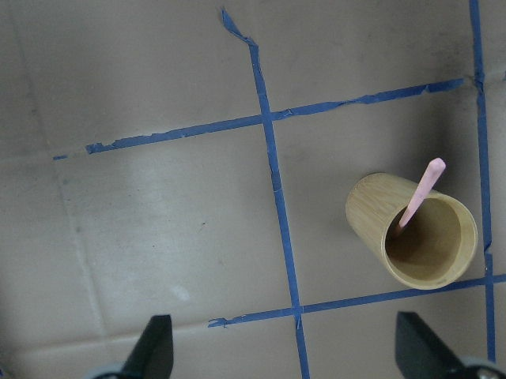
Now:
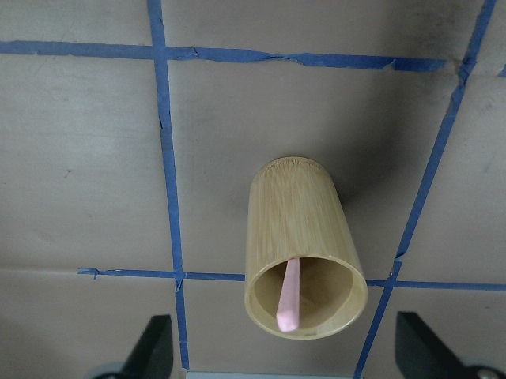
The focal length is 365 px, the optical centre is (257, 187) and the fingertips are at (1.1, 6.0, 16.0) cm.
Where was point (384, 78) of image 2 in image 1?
[424, 100]
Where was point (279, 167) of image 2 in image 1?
[367, 180]
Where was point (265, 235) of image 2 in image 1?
[380, 205]
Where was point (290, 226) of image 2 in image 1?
[397, 192]
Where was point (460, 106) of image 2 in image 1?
[486, 107]
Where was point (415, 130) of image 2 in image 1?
[460, 133]
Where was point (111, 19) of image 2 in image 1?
[233, 102]
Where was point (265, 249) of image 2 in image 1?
[386, 210]
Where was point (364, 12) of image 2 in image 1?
[397, 60]
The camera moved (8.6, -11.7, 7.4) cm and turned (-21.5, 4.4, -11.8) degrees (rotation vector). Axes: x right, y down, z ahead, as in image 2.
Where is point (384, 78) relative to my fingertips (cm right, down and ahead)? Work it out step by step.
In image 1: (424, 100)
Lens distortion: small
Without the rotation = (424, 100) rotated by (21.5, -4.4, 11.8) degrees = (445, -18)
Parallax in y = -18 - 78 = -96 px
Pixels from centre = -18 - 187 = -205 px
Depth = (focal length · move down - pixels from centre · move ahead) / parallax = (365 · (-11.7) - (-205) · 7.4) / (-96) = (-4270.5 - (-1517)) / (-96) = -2753.5 / (-96) = 28.7 cm
Right of the camera = (x - centre x) · depth / focal length = (384 - 257) · 28.7 / 365 = 10.0 cm
Down from the camera = (y - centre y) · depth / focal length = (78 - 187) · 28.7 / 365 = -8.6 cm
From the fingertips = (right, down, depth) - fingertips = (10.0, -8.6, 28.7) - (1.1, 6.0, 16.0) = (8.9, -14.6, 12.7) cm
Between the fingers? no
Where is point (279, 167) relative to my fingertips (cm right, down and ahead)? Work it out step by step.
In image 1: (367, 180)
Lens distortion: small
Without the rotation = (367, 180) rotated by (21.5, -4.4, 11.8) degrees = (357, 60)
Parallax in y = 60 - 167 = -107 px
Pixels from centre = 60 - 187 = -127 px
Depth = (focal length · move down - pixels from centre · move ahead) / parallax = (365 · (-11.7) - (-127) · 7.4) / (-107) = (-4270.5 - (-939.8)) / (-107) = -3330.7 / (-107) = 31.1 cm
Right of the camera = (x - centre x) · depth / focal length = (279 - 257) · 31.1 / 365 = 1.9 cm
Down from the camera = (y - centre y) · depth / focal length = (167 - 187) · 31.1 / 365 = -1.7 cm
From the fingertips = (right, down, depth) - fingertips = (1.9, -1.7, 31.1) - (1.1, 6.0, 16.0) = (0.8, -7.7, 15.1) cm
Between the fingers? no
